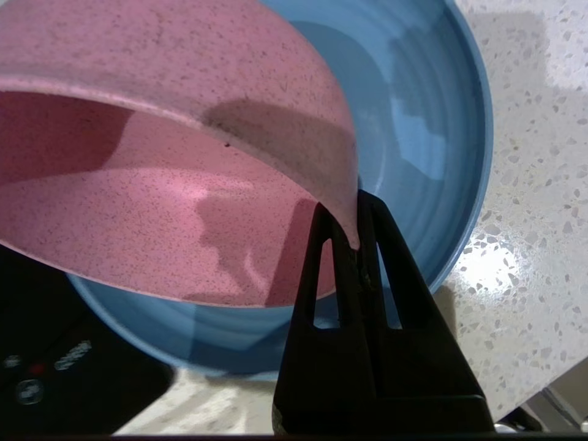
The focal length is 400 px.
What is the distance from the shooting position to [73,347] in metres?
0.220

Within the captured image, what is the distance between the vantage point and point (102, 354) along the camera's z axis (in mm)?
216

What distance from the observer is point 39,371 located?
8.89 inches

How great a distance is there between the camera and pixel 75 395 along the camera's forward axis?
0.723 ft

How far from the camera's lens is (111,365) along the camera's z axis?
215 millimetres

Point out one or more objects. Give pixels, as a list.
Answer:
- speckled counter (586,184)
- light blue plate (414,122)
- pink bowl (127,184)

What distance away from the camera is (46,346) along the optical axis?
224 mm
